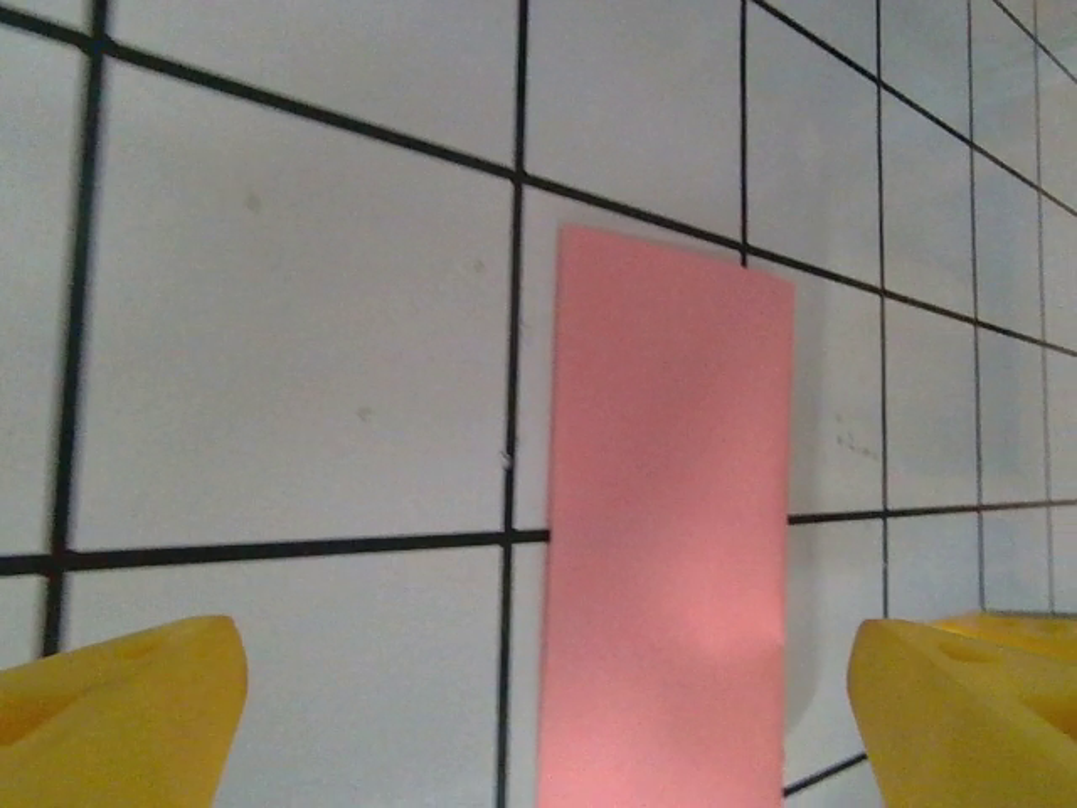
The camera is 0.15 metres above the floor.
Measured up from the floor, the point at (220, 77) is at 0.00 metres.
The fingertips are 0.07 metres off the floor.
